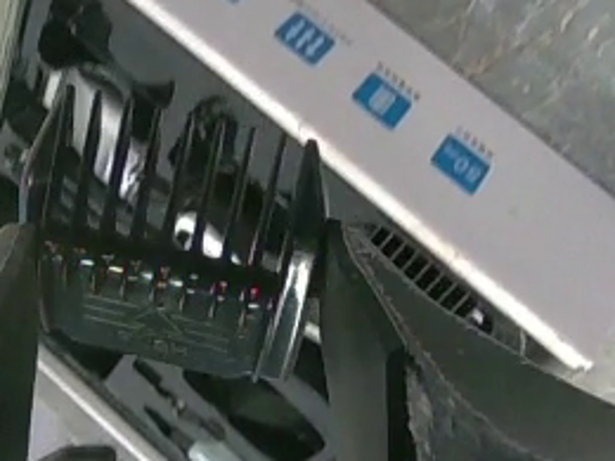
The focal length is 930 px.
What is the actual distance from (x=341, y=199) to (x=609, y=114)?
81 millimetres

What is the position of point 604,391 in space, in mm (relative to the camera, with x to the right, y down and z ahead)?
(105, 56, 356)

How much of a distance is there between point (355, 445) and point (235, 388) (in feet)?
0.931

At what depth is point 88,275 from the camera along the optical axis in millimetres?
145

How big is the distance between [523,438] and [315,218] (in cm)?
8.0

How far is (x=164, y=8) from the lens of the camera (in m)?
0.255

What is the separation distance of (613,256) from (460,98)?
6.3 cm

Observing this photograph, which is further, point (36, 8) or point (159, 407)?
point (159, 407)

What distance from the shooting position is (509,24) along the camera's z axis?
27.3cm

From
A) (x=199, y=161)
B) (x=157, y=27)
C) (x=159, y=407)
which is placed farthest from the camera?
(x=159, y=407)

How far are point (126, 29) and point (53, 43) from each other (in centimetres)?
3.1

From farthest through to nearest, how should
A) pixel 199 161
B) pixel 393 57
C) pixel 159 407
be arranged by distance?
pixel 159 407 → pixel 393 57 → pixel 199 161

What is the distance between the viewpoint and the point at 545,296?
0.262 m

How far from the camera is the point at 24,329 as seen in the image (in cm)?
11.6

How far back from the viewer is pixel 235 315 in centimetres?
15.0

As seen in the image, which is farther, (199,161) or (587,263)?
(587,263)

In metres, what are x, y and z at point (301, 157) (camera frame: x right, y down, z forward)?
(-0.001, -0.013, 0.161)

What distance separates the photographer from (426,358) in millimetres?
93

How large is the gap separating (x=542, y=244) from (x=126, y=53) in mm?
150

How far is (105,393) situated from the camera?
1.524 feet

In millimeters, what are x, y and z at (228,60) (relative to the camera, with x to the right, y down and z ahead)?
(-22, -48, 256)

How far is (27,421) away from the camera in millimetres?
118

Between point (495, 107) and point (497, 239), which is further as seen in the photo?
point (495, 107)
